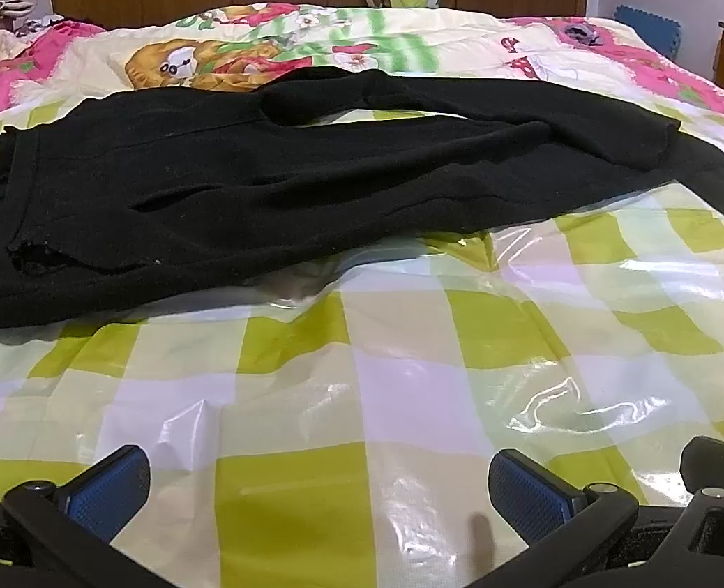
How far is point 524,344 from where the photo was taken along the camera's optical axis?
246 mm

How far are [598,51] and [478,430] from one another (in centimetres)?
114.4

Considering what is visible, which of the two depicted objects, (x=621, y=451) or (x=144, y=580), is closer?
(x=144, y=580)

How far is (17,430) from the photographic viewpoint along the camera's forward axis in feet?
0.610

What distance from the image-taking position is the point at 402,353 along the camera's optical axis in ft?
0.752

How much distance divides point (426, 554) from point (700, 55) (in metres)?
2.573

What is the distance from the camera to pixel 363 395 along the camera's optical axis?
0.194 meters

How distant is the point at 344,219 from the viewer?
1.059 feet

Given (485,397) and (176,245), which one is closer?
(485,397)

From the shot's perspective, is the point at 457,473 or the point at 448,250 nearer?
the point at 457,473

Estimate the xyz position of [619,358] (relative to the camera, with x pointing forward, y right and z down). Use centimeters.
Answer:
(23.6, 12.9, 3.0)

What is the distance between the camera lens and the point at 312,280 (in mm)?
294

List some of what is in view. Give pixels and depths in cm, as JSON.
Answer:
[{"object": "checked plastic sheet", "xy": [384, 377], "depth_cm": 20.9}]

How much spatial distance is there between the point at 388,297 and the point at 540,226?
0.504 feet

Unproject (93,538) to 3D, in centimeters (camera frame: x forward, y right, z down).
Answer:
(6.8, -4.2, 3.8)

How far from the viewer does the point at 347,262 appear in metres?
0.306

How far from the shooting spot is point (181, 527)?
0.158 meters

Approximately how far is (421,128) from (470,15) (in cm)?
80.6
